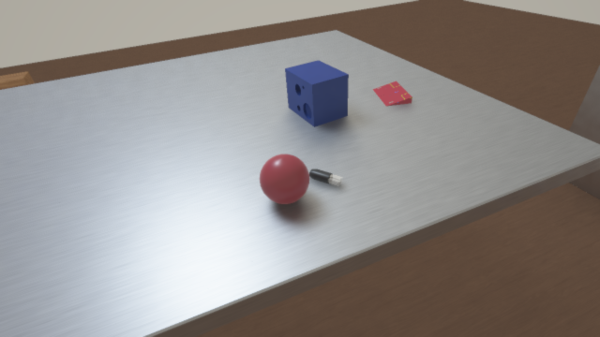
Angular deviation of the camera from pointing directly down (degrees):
54°
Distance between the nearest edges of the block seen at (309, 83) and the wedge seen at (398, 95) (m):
0.08m
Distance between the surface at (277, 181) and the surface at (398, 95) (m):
0.36m
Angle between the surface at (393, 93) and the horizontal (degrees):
15°
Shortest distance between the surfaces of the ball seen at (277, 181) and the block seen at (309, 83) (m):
0.15m
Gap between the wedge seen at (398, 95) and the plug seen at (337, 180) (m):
0.24m
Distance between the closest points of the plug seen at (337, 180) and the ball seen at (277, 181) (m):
0.02m
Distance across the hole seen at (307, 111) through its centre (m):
0.03m
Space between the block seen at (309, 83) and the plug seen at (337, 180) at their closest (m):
0.13m
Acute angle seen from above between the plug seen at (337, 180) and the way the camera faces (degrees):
57°
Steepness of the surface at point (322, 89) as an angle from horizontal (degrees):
90°
